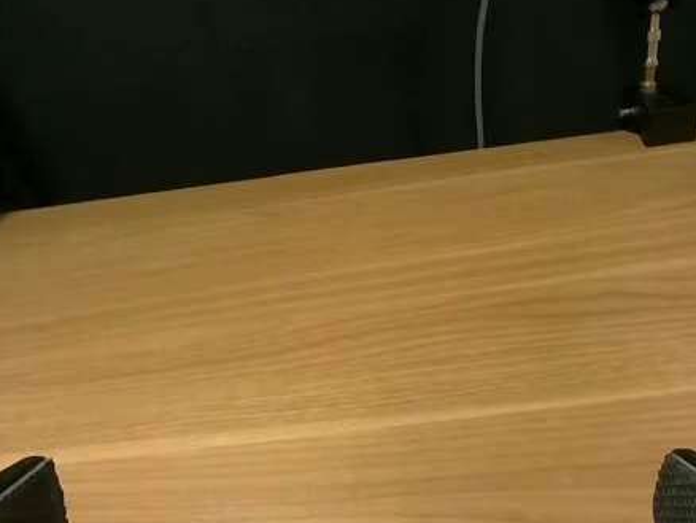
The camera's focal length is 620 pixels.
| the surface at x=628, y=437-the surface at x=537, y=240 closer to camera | surface at x=628, y=437 |
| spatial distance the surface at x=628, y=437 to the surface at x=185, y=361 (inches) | 10 |
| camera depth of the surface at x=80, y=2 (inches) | 24 |
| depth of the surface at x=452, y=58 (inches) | 26 |
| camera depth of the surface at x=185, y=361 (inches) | 15 |
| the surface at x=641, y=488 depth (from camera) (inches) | 10 |
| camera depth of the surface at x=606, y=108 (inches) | 26 |
